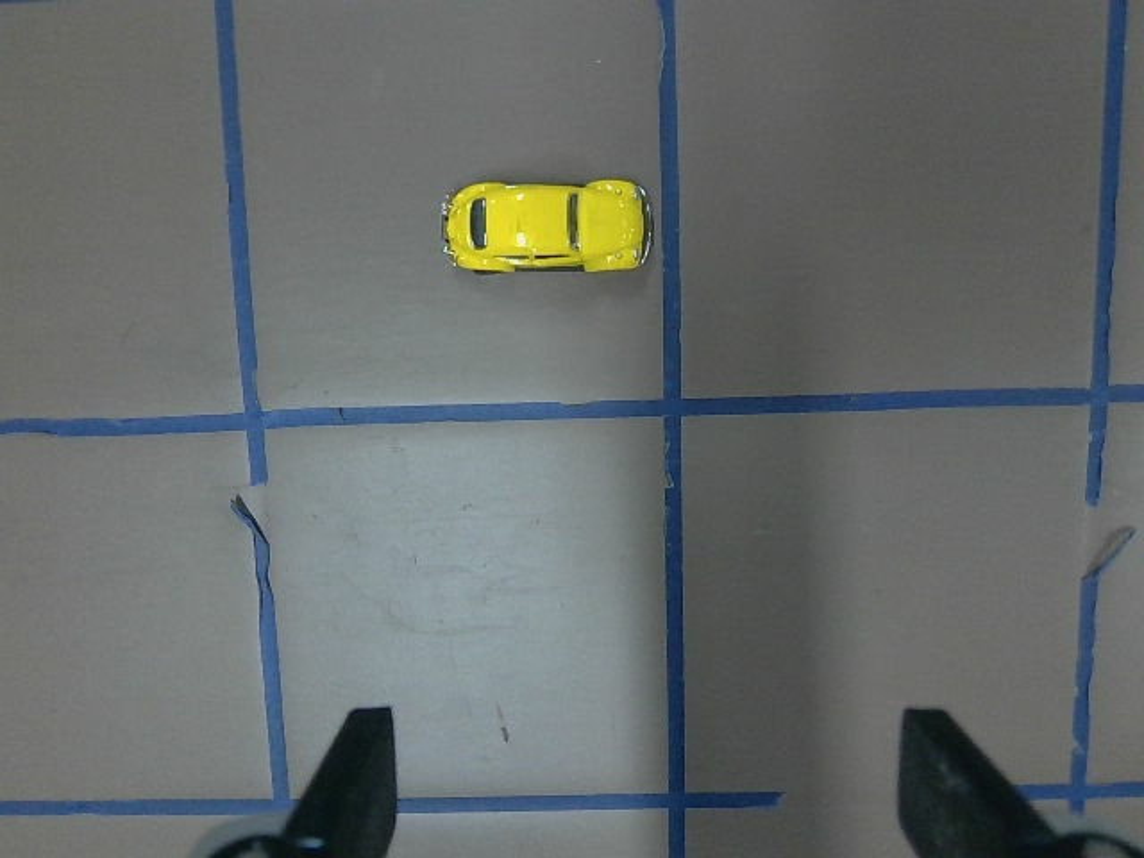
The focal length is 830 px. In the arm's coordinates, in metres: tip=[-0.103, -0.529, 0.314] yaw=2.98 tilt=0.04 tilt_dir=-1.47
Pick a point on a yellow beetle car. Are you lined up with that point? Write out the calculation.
Yellow beetle car: at (497, 227)
Where the gripper would land: (609, 491)
Offset right in the image ≈ -0.056 m
Offset up in the image ≈ 0.145 m
Image right, in the arm's axes = (cos(yaw), sin(yaw)) = (cos(2.98), sin(2.98)) = (-0.987, 0.161)
Image up, in the arm's axes = (-sin(yaw), cos(yaw)) = (-0.161, -0.987)
Move = offset right × image right + offset up × image up = -0.056 × (-0.987, 0.161) + 0.145 × (-0.161, -0.987) = (0.032, -0.152) m
Target = tip + move = (-0.103, -0.529) + (0.032, -0.152) = (-0.071, -0.681) m
Distance to move = √(0.032² + (-0.152)²) = 0.155 m
Lined up (within 0.02 m)? 0.155 ≥ 0.02, so no
